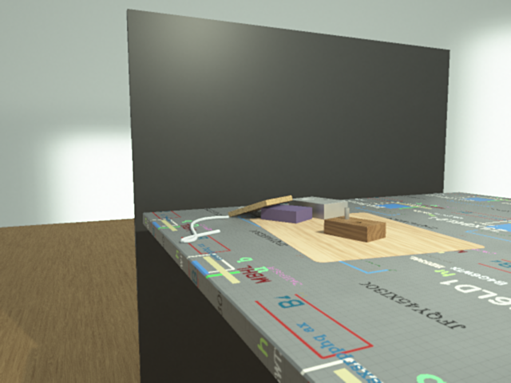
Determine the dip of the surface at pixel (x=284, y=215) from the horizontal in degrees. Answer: 90
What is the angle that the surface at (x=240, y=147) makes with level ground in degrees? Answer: 90
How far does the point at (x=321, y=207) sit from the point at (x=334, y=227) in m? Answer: 0.172
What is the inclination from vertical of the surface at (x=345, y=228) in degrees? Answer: 0
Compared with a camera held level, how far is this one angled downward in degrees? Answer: 6
